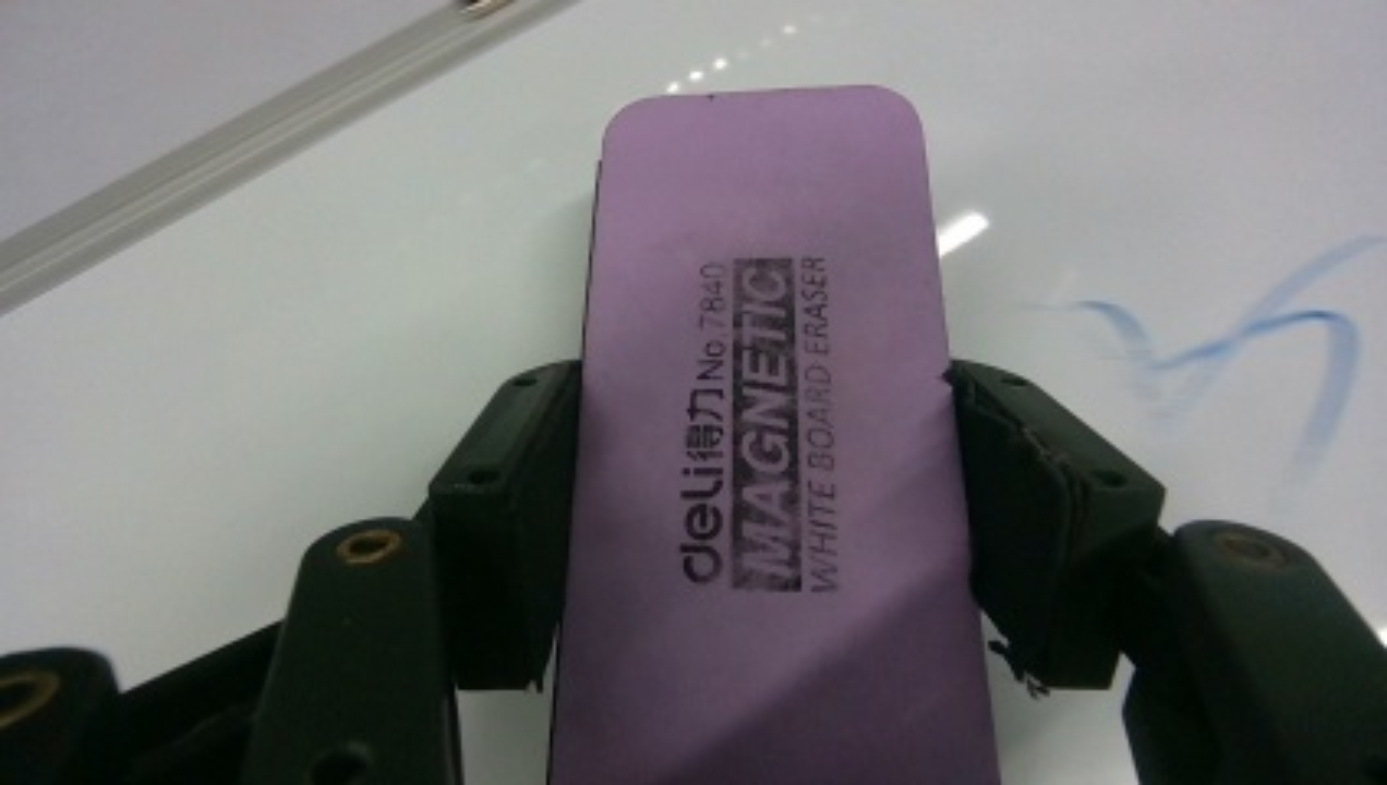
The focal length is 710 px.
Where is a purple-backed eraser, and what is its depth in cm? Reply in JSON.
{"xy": [773, 645], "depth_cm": 7.7}
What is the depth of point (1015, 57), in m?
0.147
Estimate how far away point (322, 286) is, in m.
0.142
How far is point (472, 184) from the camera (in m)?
0.148
